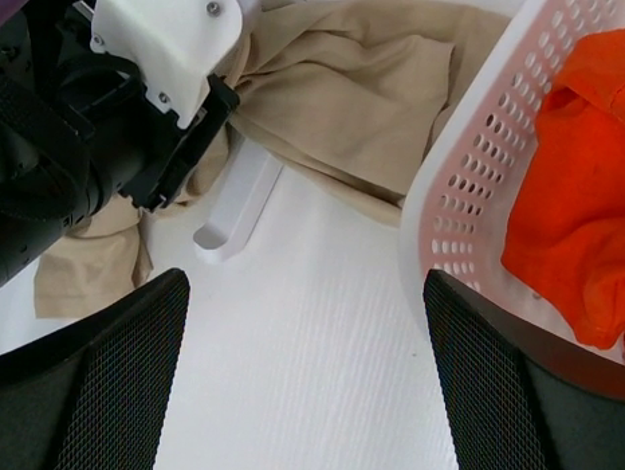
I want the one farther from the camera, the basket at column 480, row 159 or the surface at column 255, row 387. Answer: surface at column 255, row 387
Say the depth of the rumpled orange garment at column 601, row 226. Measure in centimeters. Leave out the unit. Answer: 24.2
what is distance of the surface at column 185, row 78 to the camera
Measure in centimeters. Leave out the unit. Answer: 21.0
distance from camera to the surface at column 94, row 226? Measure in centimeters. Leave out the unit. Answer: 42.2
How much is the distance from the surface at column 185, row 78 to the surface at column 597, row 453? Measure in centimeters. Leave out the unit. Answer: 19.3
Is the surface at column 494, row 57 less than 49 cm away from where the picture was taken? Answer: yes
